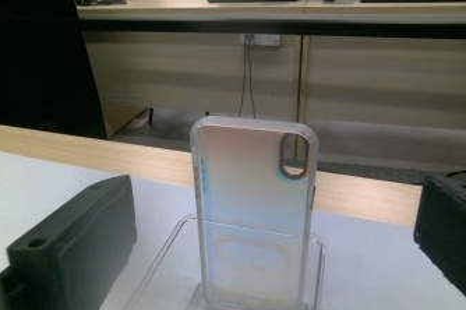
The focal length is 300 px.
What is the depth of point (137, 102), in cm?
163.4
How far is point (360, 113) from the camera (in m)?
1.389
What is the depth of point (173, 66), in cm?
146.6
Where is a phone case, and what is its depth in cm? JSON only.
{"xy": [256, 193], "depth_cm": 19.0}
